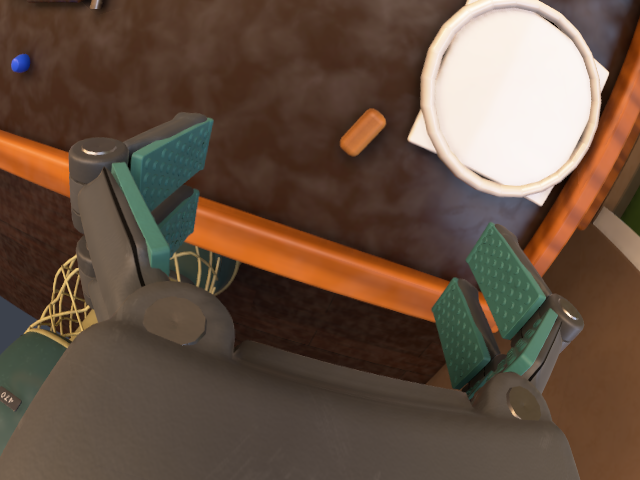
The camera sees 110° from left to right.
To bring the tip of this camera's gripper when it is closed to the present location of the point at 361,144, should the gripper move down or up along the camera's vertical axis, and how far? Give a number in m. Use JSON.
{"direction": "up", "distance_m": 0.092}

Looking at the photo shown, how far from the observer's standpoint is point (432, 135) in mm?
320

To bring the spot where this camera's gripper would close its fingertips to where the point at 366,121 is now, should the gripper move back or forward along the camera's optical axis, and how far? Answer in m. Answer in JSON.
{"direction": "forward", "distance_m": 0.188}

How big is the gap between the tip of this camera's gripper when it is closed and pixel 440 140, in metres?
0.246

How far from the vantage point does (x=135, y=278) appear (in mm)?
47

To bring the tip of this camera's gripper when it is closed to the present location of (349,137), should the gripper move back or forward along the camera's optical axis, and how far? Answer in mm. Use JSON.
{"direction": "forward", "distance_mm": 199}

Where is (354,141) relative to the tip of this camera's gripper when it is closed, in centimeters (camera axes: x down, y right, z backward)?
(-9.5, 2.8, -19.9)

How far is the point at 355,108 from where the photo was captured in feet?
1.089

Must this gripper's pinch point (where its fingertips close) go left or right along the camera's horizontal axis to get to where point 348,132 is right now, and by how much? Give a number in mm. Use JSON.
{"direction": "right", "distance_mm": 23}

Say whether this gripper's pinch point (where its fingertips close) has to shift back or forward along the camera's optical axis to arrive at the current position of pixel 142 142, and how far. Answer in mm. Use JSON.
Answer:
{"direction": "back", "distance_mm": 52}

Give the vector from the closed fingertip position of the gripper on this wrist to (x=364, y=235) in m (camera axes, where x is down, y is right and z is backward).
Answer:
(0.000, 0.049, -0.284)

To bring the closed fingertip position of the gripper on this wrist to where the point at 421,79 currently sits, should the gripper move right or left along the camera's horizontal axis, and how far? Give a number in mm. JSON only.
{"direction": "right", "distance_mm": 95}

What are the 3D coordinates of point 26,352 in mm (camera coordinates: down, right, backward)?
(232, -605, -466)

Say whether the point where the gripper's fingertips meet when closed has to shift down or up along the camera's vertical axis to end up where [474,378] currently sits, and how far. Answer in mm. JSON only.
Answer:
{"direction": "down", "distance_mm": 57}

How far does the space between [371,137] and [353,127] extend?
2.1cm

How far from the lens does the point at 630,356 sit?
0.623 m

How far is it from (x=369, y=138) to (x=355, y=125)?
0.064 ft

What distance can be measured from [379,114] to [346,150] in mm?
51

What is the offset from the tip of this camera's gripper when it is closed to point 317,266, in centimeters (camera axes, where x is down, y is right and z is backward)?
(3.8, -1.0, -27.1)

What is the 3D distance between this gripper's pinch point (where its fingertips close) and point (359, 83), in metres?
0.248
